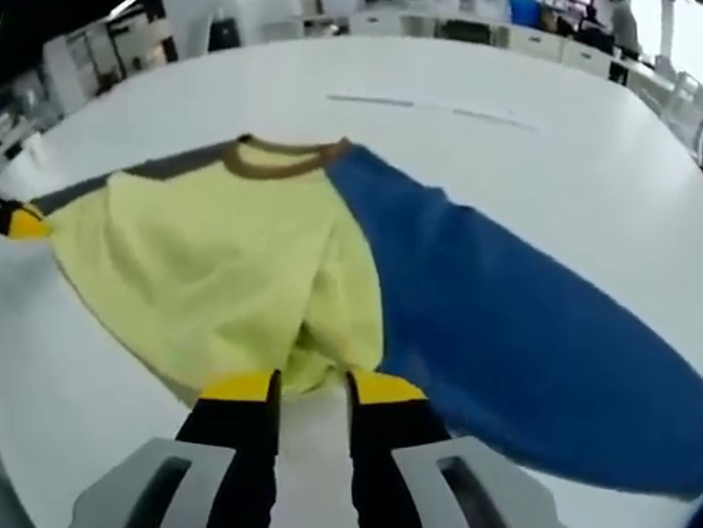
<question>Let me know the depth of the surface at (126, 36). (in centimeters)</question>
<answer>Depth: 335.8 centimeters.</answer>
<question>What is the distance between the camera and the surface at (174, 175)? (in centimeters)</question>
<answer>The camera is 28.2 centimeters from the surface at (174, 175).</answer>
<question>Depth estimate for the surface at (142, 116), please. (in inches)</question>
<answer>I'd estimate 19.2 inches.</answer>
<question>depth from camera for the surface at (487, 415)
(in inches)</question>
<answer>4.8 inches or so.</answer>
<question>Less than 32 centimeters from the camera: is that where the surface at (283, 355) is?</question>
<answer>Yes</answer>
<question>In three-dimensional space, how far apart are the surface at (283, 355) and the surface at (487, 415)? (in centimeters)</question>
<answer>They're about 10.3 centimeters apart.</answer>
